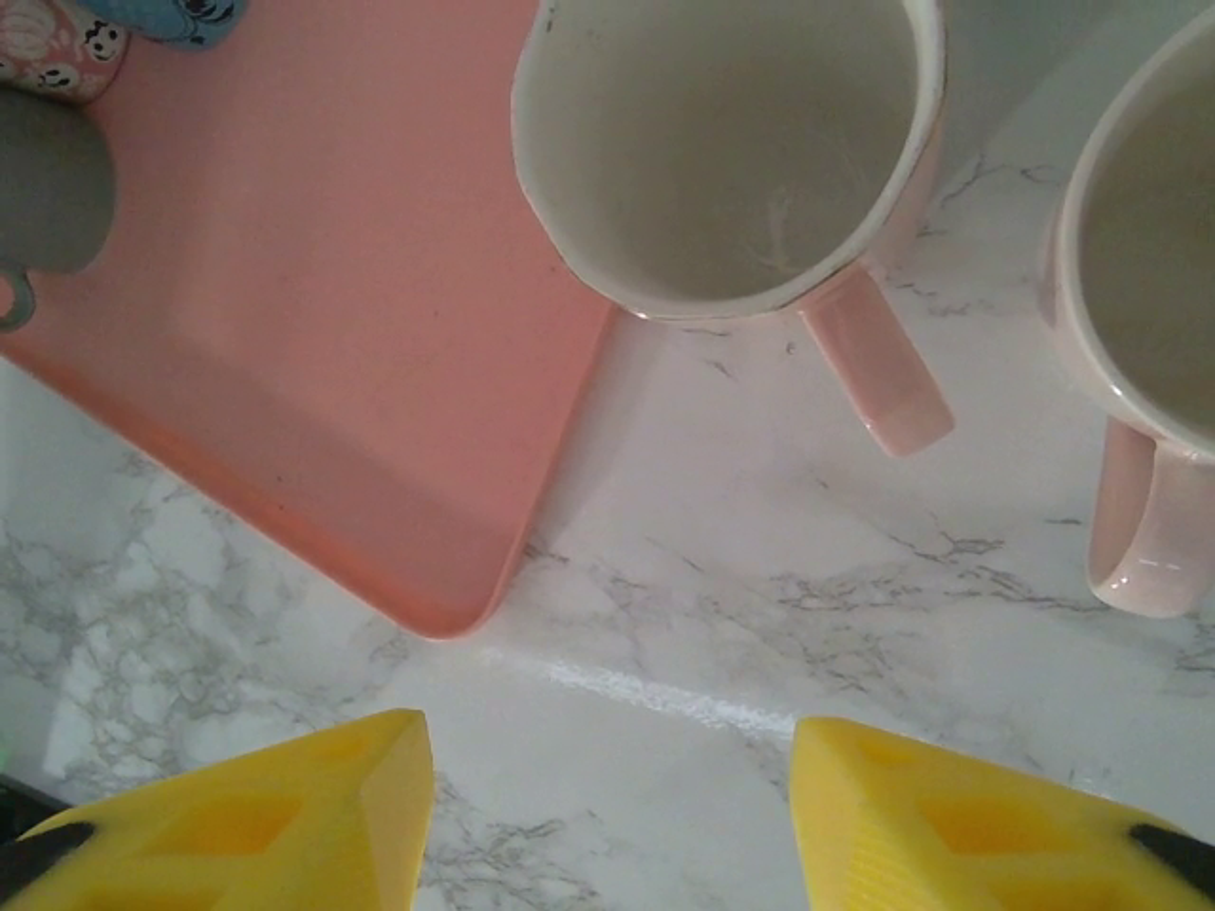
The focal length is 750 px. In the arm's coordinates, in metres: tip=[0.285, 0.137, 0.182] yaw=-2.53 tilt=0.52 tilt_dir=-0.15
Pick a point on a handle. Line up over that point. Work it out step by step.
Handle: at (897, 397)
Where the gripper would land: (811, 534)
Error right in the image ≈ 0.029 m
Error up in the image ≈ 0.045 m
Image right, in the arm's axes = (cos(yaw), sin(yaw)) = (cos(-2.53), sin(-2.53)) = (-0.819, -0.574)
Image up, in the arm's axes = (-sin(yaw), cos(yaw)) = (0.574, -0.819)
Move = error right · image right + error up · image up = 0.029 · (-0.819, -0.574) + 0.045 · (0.574, -0.819) = (0.002, -0.054) m
New position = tip + move = (0.285, 0.137) + (0.002, -0.054) = (0.287, 0.083) m
Length of the move = √(0.002² + (-0.054)²) = 0.054 m
Lined up before the move (within 0.02 m)? 0.054 ≥ 0.02, so no
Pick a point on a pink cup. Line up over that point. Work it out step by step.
Pink cup: at (61, 55)
Where the gripper would land: (811, 534)
Error right in the image ≈ -0.326 m
Error up in the image ≈ 0.198 m
Image right, in the arm's axes = (cos(yaw), sin(yaw)) = (cos(-2.53), sin(-2.53)) = (-0.819, -0.574)
Image up, in the arm's axes = (-sin(yaw), cos(yaw)) = (0.574, -0.819)
Move = error right · image right + error up · image up = -0.326 · (-0.819, -0.574) + 0.198 · (0.574, -0.819) = (0.381, 0.025) m
New position = tip + move = (0.285, 0.137) + (0.381, 0.025) = (0.666, 0.162) m
Length of the move = √(0.381² + 0.025²) = 0.382 m
Lined up before the move (within 0.02 m)? 0.382 ≥ 0.02, so no
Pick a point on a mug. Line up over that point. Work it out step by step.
Mug: at (1128, 283)
Where the gripper would land: (811, 534)
Error right in the image ≈ 0.085 m
Error up in the image ≈ 0.077 m
Image right, in the arm's axes = (cos(yaw), sin(yaw)) = (cos(-2.53), sin(-2.53)) = (-0.819, -0.574)
Image up, in the arm's axes = (-sin(yaw), cos(yaw)) = (0.574, -0.819)
Move = error right · image right + error up · image up = 0.085 · (-0.819, -0.574) + 0.077 · (0.574, -0.819) = (-0.025, -0.112) m
New position = tip + move = (0.285, 0.137) + (-0.025, -0.112) = (0.260, 0.025) m
Length of the move = √((-0.025)² + (-0.112)²) = 0.115 m
Lined up before the move (within 0.02 m)? 0.115 ≥ 0.02, so no
